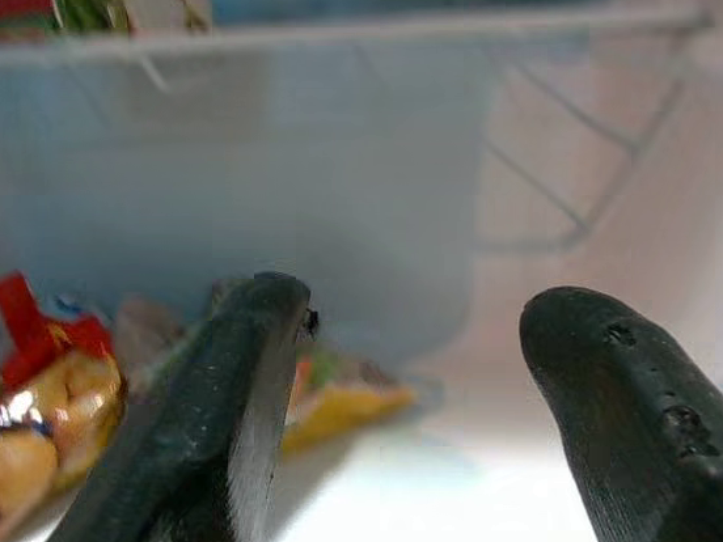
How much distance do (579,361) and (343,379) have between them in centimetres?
17.3

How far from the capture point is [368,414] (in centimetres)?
26.0

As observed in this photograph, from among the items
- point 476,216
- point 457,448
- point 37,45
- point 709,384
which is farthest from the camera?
point 476,216

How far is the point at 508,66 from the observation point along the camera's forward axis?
271 mm

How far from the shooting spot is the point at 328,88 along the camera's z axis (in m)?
0.28

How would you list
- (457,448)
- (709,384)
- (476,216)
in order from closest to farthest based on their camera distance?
(709,384)
(457,448)
(476,216)

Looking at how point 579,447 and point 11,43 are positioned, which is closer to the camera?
point 579,447

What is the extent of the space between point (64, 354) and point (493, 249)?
22.5 cm

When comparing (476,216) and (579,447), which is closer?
(579,447)

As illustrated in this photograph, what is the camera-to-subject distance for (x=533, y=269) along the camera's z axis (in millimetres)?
309

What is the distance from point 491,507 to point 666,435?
0.17 m

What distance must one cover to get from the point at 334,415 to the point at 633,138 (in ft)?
0.59

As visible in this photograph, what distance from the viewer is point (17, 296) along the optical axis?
25.1 centimetres

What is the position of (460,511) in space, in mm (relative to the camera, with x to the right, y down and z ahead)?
(39, 95, 212)

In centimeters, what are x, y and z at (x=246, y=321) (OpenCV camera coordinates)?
(-1.6, 0.7, 7.7)

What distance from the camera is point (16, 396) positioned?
0.23 meters

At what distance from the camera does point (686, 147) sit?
0.18 m

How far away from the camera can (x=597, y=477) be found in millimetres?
79

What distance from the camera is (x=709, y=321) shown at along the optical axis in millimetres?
174

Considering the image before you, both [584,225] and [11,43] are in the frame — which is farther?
[584,225]

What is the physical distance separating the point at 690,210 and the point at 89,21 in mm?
219

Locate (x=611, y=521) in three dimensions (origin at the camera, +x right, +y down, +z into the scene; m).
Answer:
(0.035, 0.035, 0.075)

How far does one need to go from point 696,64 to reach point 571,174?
0.11 m
